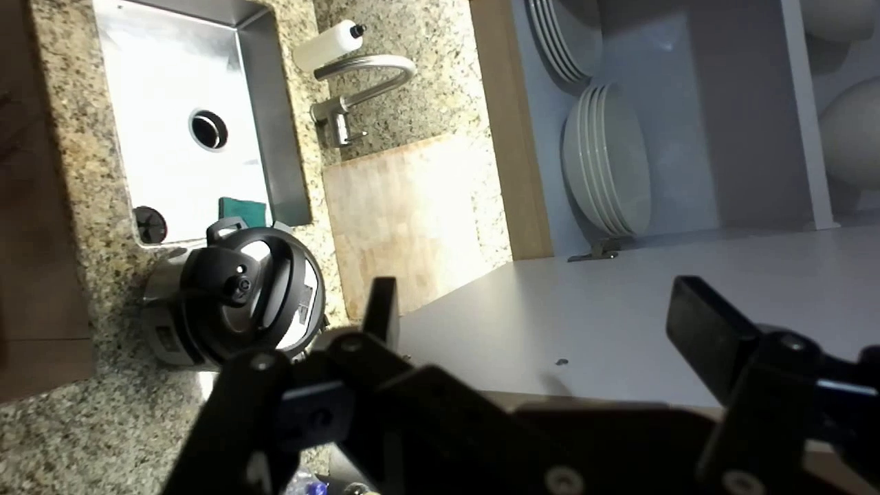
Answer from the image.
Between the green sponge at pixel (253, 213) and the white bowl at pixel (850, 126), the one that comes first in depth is the white bowl.
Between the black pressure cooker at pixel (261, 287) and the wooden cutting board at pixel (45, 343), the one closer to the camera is the black pressure cooker.
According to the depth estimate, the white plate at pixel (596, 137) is six hundred eighty-three millimetres from the camera.
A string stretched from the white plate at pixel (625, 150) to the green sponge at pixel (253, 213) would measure eight hundred fifty-nine millimetres.
